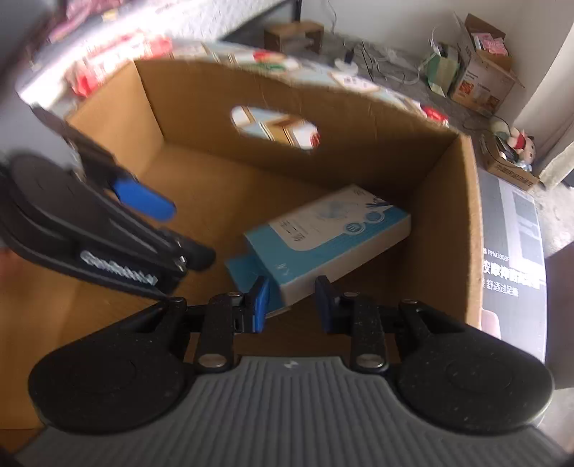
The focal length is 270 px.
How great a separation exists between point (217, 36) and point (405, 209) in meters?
0.980

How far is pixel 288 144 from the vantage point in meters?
0.226

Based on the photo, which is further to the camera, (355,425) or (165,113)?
(165,113)

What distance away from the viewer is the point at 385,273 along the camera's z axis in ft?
0.706

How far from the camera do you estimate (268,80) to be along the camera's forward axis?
0.573ft

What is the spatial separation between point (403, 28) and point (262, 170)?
5.523 feet

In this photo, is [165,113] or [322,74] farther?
[322,74]

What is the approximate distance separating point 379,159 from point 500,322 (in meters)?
0.280

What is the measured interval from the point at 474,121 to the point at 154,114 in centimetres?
149.7

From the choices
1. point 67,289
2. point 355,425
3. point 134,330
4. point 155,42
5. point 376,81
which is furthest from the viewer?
point 376,81

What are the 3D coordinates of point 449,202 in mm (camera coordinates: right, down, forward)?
(98, -11, 147)

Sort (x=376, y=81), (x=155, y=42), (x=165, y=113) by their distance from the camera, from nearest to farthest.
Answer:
(x=165, y=113), (x=155, y=42), (x=376, y=81)

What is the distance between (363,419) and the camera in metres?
0.038

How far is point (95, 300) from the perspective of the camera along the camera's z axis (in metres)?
0.192

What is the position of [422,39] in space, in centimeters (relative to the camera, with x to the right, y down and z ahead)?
(82.0, -113.8, 126.4)

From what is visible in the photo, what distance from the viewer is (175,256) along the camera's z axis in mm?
119

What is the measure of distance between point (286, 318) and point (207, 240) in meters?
0.095

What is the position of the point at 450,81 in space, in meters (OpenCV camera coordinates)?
(0.880, -0.767, 1.153)

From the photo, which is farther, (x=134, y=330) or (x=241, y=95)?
(x=241, y=95)

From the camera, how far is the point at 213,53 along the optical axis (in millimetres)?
385

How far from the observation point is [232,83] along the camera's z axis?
0.184 m

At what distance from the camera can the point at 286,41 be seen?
1.098 metres

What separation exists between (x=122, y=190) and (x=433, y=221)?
0.727 ft
